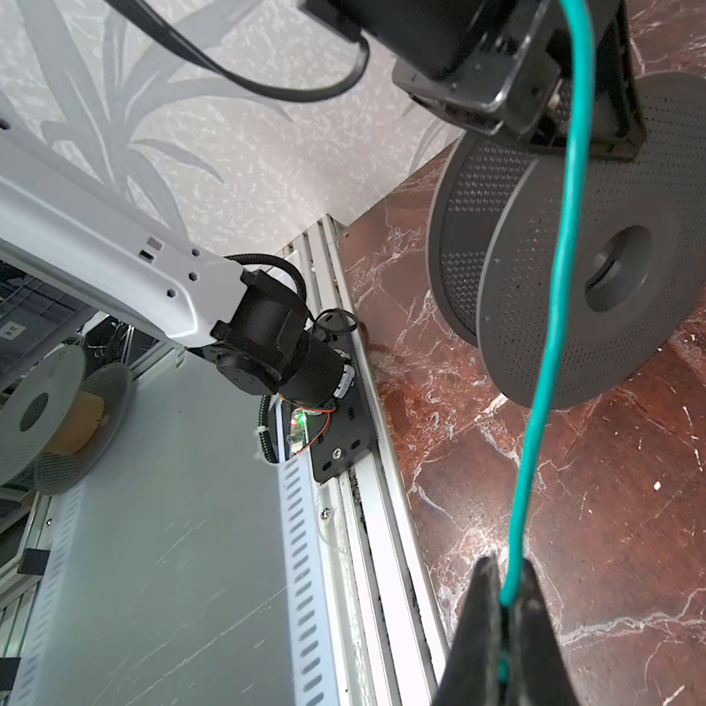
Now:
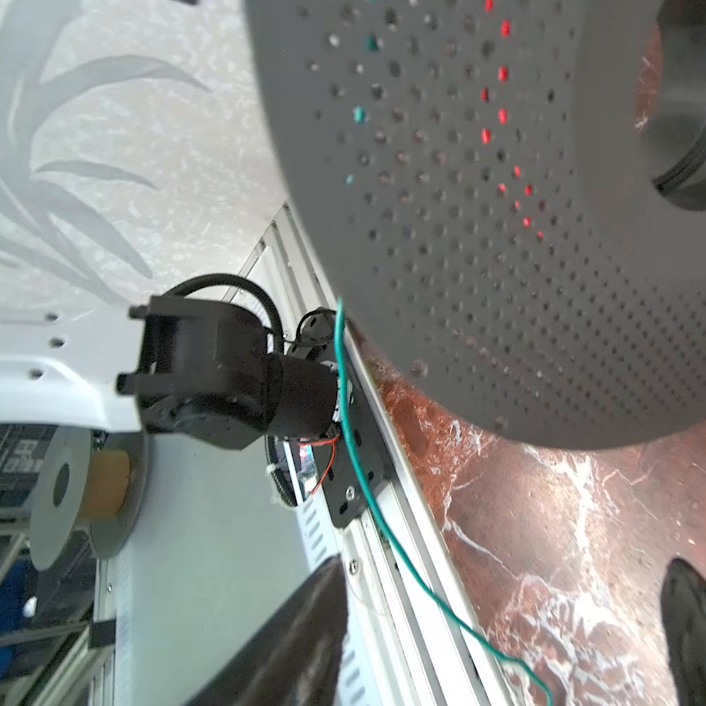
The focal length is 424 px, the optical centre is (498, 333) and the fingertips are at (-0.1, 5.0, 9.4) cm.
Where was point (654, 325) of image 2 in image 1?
[580, 357]
